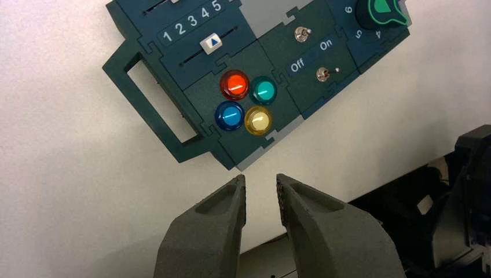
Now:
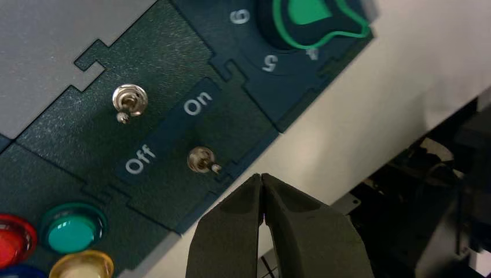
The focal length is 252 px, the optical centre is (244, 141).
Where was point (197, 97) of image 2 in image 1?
[326, 41]
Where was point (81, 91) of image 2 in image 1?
[285, 25]
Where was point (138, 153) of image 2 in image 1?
[297, 61]
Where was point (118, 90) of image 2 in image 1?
[298, 28]
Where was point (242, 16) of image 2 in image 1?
[349, 9]
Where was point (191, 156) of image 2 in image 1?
[319, 71]
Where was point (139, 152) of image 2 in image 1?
[298, 61]
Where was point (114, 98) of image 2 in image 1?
[296, 31]
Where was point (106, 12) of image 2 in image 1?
out of view
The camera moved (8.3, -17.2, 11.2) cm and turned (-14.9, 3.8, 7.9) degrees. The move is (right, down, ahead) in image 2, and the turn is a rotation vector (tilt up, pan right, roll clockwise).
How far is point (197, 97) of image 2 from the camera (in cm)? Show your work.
Same point in image 1: (326, 41)
Lens distortion: small
Corrected for the turn = (326, 41) rotated by (14.9, -3.8, -7.9) degrees = (298, -54)
Parallax in y = -54 - 97 = -151 px
Pixels from centre = -54 - 141 = -195 px
Depth = (focal length × move down - pixels from centre × move ahead) / parallax = (252 × (-17.2) - (-195) × 11.2) / (-151) = (-4334.4 - (-2184)) / (-151) = -2150.4 / (-151) = 14.2 cm
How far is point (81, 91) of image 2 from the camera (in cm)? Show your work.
Same point in image 1: (285, 25)
Lens distortion: small
Corrected for the turn = (285, 25) rotated by (14.9, -3.8, -7.9) degrees = (250, -71)
Parallax in x = 250 - 81 = 169 px
Pixels from centre = 250 - 244 = 6 px
Depth = (focal length × move right - pixels from centre × move ahead) / parallax = (252 × 8.3 - 6 × 11.2) / 169 = (2091.6 - 67.2) / 169 = 2024.4 / 169 = 12.0 cm
